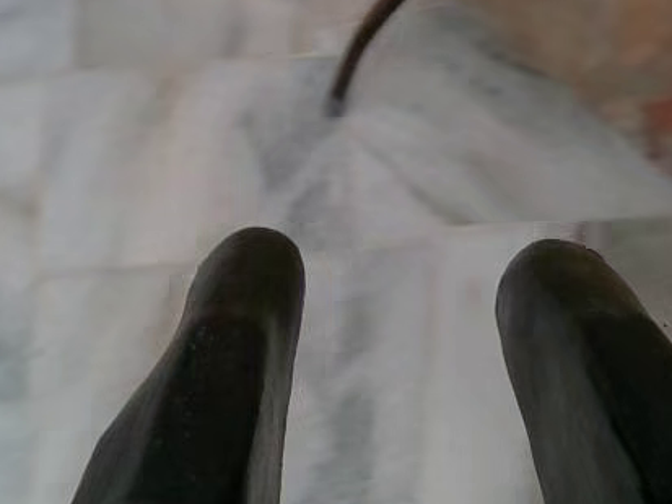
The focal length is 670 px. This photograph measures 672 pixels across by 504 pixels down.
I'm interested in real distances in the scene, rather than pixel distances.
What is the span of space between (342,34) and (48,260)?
45.4cm

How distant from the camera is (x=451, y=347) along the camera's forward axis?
0.70m

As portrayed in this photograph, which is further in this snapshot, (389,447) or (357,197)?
(357,197)

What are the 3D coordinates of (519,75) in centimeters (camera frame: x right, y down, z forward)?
(23.6, -22.6, 83.4)

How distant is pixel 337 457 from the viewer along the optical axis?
0.66 metres

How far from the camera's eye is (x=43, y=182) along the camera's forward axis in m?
0.81

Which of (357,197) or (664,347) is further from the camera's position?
(357,197)

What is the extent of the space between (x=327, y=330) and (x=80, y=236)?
1.034 ft

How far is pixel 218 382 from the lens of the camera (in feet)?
0.21

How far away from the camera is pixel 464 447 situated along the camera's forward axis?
65.7 centimetres

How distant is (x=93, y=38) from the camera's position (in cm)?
85.9

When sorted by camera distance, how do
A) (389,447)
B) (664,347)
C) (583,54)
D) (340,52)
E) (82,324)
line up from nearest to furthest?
(664,347) → (583,54) → (389,447) → (82,324) → (340,52)

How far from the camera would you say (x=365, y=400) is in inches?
26.67

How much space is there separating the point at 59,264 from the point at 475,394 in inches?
19.27

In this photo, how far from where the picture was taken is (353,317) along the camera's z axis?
71.3 centimetres

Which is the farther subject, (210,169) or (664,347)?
(210,169)

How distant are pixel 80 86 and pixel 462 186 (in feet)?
1.62

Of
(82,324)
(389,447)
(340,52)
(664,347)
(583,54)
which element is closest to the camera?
(664,347)

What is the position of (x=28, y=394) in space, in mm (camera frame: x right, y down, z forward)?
(-323, 150, 705)

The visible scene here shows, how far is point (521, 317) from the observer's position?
96 mm

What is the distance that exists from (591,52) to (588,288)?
44.4 centimetres

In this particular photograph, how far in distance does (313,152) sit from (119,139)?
239 mm

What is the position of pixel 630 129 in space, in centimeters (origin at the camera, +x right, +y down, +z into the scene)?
(22.3, -9.3, 49.1)
